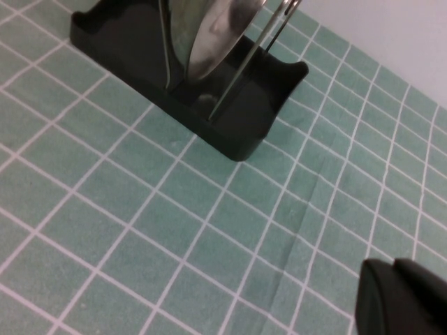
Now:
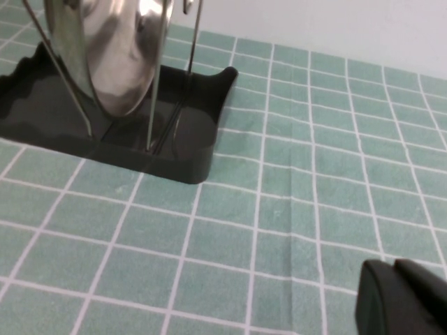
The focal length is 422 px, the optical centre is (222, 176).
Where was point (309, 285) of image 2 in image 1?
[294, 282]
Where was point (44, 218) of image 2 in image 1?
[110, 148]
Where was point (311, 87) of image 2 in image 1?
[367, 102]
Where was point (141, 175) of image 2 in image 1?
[194, 136]
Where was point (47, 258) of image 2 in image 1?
[104, 183]
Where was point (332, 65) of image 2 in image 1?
[394, 86]
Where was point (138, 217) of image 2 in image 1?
[182, 174]
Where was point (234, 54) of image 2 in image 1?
[311, 42]
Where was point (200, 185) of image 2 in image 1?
[239, 163]
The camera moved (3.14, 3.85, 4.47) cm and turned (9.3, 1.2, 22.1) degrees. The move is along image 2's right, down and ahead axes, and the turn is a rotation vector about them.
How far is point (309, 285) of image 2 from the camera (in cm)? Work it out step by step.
In image 1: (294, 282)
Lens distortion: small
Without the rotation = (294, 282) rotated by (-9.3, -1.2, -22.1) degrees = (338, 320)
Shift in y = 320 − 285 = 35 px
Pixels from centre = 320 − 176 = 144 px
Depth = (focal length × move down − pixels from centre × move ahead) / shift = (422 × 3.85 − 144 × 4.47) / 35 = (1624.7 − 643.68) / 35 = 981.02 / 35 = 28.0 cm
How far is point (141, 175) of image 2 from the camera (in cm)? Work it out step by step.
In image 1: (194, 136)
Lens distortion: small
Without the rotation = (194, 136) rotated by (-9.3, -1.2, -22.1) degrees = (185, 218)
Shift in x = 185 − 141 = 44 px
Pixels from centre = 185 − 222 = -37 px
Depth = (focal length × move right − pixels from centre × move ahead) / shift = (422 × 3.14 − (-37) × 4.47) / 44 = (1325.08 − (-165.39)) / 44 = 1490.47 / 44 = 33.9 cm
